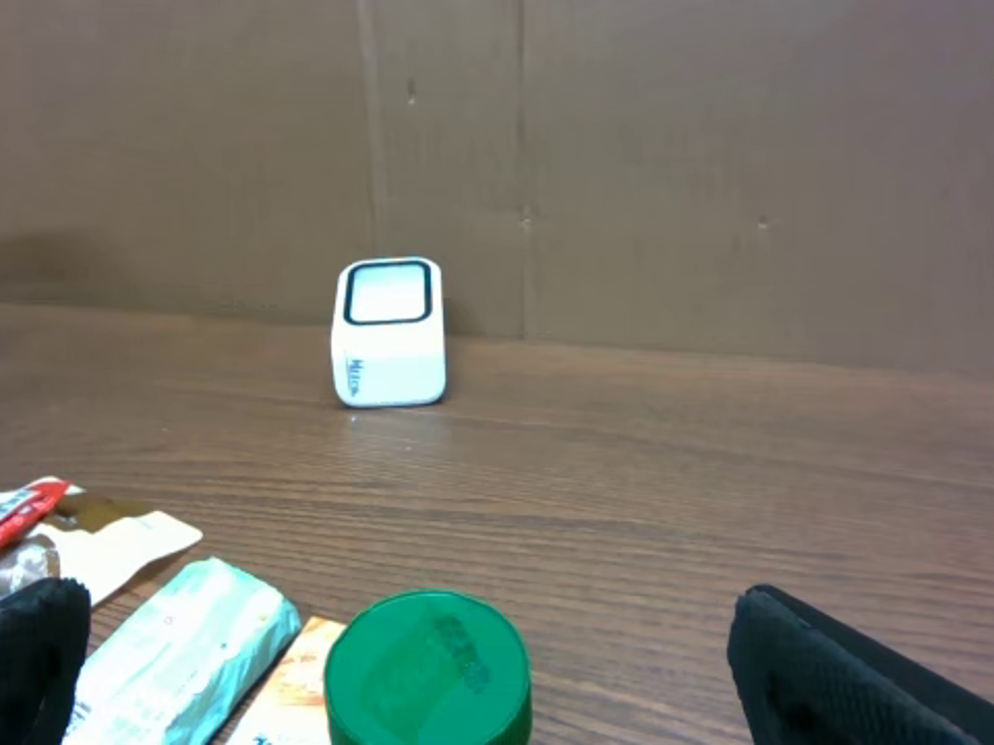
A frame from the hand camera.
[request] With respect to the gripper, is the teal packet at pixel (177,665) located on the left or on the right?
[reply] Left
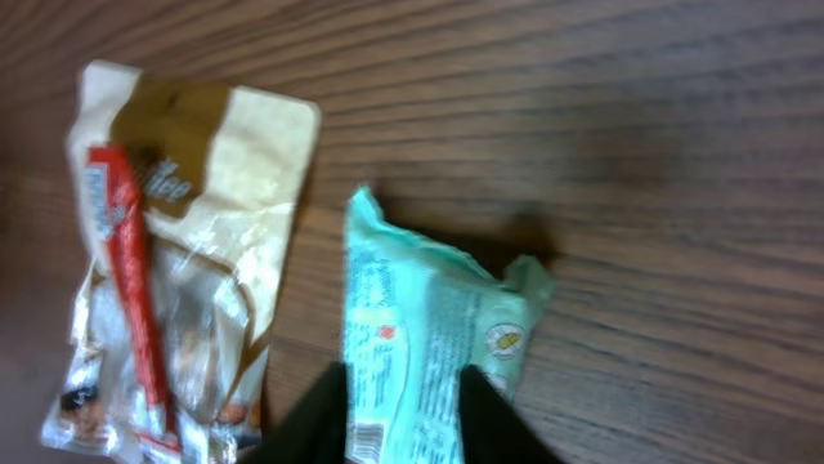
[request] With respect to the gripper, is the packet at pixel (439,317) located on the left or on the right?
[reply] Right
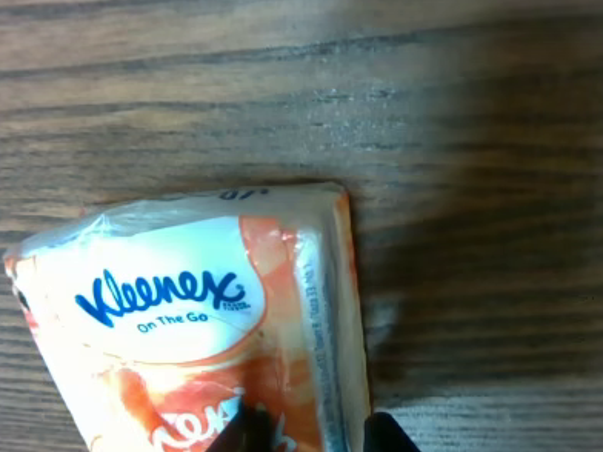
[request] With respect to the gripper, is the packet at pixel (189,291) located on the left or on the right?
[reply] Left
